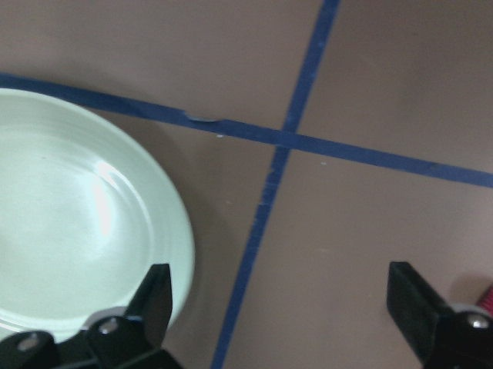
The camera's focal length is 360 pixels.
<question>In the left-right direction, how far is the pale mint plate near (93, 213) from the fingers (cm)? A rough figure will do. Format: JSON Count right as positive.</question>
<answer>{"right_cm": -11}</answer>
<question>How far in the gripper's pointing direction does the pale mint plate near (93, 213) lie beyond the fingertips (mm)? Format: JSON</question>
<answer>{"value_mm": 67}</answer>
